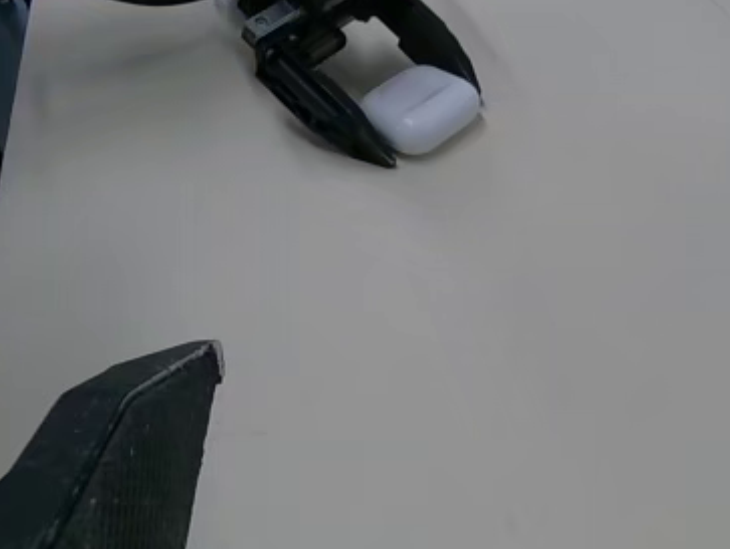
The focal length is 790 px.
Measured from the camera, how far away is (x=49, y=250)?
337mm

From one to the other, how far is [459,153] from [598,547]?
0.191 metres

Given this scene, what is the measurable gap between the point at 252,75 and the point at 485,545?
0.910 ft

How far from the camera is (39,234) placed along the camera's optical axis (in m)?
0.344

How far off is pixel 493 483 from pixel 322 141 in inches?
7.59

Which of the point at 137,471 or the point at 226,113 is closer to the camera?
the point at 137,471

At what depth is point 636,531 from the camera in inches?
8.59

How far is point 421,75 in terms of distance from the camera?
0.373m

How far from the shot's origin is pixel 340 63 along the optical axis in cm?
42.0

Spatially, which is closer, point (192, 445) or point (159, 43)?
point (192, 445)

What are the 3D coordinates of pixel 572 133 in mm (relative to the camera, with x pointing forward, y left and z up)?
(356, -96, 65)

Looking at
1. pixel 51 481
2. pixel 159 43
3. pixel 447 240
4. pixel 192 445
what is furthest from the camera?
pixel 159 43

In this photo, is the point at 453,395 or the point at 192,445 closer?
the point at 192,445

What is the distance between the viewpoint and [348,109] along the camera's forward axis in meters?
0.354

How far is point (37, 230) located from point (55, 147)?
0.054m

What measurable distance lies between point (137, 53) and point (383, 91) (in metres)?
0.150

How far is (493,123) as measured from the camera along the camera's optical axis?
0.365m

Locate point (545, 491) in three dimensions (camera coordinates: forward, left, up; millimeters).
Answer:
(231, -55, -66)

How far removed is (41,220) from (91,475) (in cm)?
30.8

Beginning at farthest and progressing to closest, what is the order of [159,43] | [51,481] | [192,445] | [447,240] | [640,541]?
[159,43]
[447,240]
[640,541]
[192,445]
[51,481]

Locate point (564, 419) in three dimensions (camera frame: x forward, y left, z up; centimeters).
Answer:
(24.8, -6.5, -4.7)

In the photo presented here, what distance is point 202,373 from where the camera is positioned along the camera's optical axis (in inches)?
3.83

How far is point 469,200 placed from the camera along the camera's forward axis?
12.98 inches
